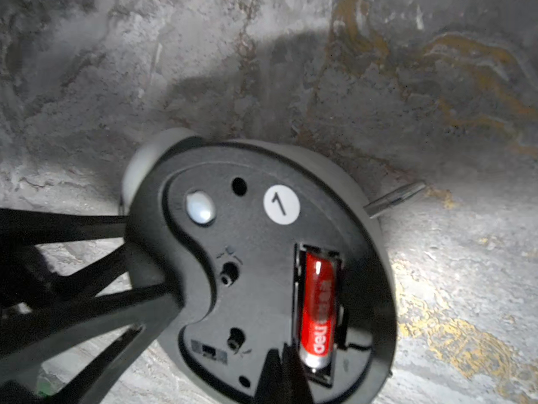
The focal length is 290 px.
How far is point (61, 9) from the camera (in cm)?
17.6
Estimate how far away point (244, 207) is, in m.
0.105
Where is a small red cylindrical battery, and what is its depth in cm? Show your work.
Location: (319, 268)
Endpoints: (302, 310), (335, 312)
Size in the image = sqrt((335 - 302)^2 + (312 - 310)^2) = 33 px
Physical size: about 1.2 cm
Distance = focal length * physical size / size in the image = 290 * 1.2 / 33 = 10.5 cm
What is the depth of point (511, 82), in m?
0.107
